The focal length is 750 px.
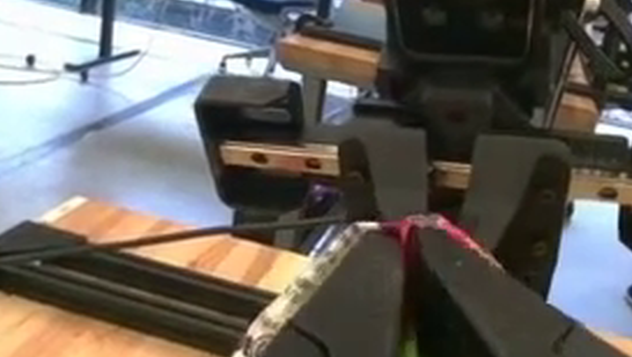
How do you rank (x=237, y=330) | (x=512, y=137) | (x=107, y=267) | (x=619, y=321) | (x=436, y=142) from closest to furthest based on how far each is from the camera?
(x=512, y=137) → (x=436, y=142) → (x=237, y=330) → (x=107, y=267) → (x=619, y=321)

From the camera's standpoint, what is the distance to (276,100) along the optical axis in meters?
0.258

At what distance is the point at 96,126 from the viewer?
11.829 feet

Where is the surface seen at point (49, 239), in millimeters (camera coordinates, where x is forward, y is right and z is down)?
(642, -223, 51)

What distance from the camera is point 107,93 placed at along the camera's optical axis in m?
4.115

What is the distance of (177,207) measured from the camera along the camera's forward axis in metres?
2.868

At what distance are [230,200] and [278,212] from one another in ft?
0.064

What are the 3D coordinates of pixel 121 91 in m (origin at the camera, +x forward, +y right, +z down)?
(4.206, -1.081, -0.488)

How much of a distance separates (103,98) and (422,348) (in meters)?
4.108

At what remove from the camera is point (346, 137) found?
9.47 inches

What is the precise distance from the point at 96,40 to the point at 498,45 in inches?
195.80

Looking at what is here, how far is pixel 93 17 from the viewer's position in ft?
16.342

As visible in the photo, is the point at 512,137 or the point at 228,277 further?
the point at 228,277

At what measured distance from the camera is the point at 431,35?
0.793ft

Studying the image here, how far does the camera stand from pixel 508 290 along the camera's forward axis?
8.3cm

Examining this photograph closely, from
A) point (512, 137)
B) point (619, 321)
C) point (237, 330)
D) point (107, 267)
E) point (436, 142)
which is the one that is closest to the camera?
point (512, 137)

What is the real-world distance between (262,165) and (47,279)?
0.379m

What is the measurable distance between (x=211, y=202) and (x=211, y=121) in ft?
8.863

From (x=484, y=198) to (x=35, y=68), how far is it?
446.6cm

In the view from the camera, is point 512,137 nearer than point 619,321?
Yes

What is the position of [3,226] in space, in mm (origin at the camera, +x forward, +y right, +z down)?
(2543, -1038, 155)

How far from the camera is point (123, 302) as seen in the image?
577 mm

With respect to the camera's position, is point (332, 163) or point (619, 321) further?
point (619, 321)
